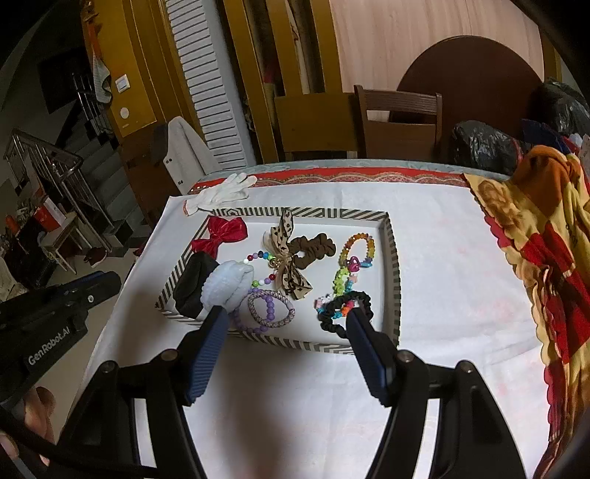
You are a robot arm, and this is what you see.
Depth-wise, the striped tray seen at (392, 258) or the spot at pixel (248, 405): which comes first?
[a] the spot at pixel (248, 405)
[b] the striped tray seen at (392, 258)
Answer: [a]
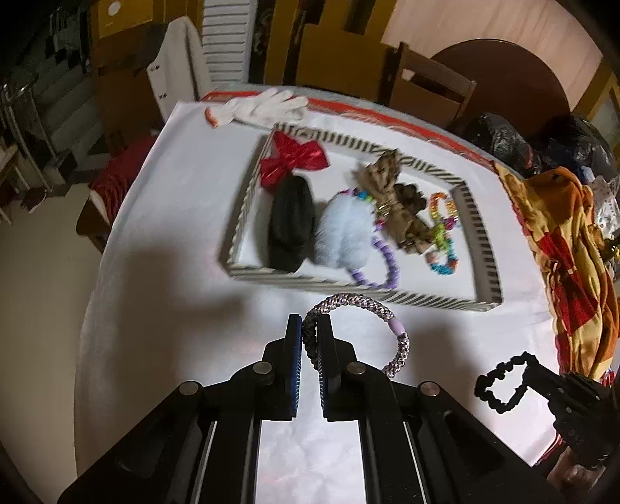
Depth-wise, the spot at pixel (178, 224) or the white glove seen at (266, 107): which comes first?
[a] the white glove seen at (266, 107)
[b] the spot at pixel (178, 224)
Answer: [b]
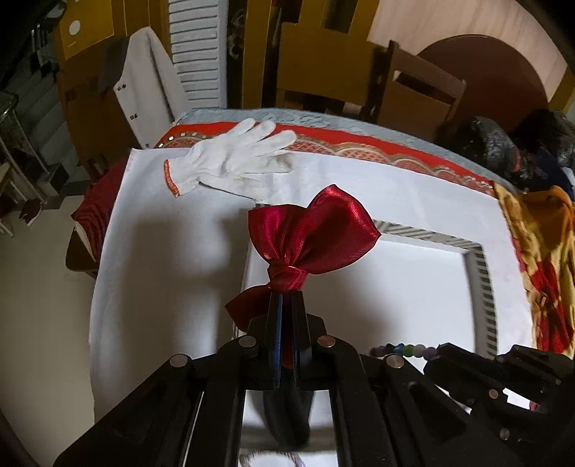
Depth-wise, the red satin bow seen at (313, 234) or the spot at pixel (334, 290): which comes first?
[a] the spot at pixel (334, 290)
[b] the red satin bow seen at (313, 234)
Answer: [b]
